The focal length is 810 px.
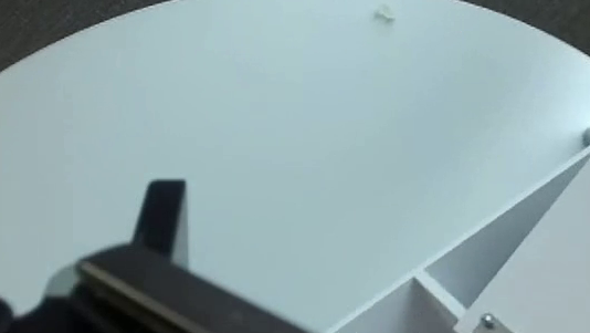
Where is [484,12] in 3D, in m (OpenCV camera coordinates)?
(0.165, -0.135, 0.706)

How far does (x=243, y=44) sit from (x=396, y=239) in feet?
0.729

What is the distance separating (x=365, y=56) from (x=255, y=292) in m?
0.225

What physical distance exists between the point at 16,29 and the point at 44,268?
81.7cm

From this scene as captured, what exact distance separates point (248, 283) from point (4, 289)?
202 millimetres

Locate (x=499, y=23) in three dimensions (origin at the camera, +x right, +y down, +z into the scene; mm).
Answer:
(179, -126, 711)

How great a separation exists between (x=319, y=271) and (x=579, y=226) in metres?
0.259

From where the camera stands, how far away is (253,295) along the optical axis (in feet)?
2.341

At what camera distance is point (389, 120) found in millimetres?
707

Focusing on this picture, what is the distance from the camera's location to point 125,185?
665 millimetres

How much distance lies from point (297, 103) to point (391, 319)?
7.52 inches

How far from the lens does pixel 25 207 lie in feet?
2.135

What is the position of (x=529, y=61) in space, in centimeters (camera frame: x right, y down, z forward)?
(20.7, -9.4, 72.4)

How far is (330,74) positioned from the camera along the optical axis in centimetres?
68.7

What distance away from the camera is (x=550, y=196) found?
671 mm

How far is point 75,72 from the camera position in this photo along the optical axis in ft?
2.085

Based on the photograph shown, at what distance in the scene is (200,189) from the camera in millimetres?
682

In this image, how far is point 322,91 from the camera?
688mm
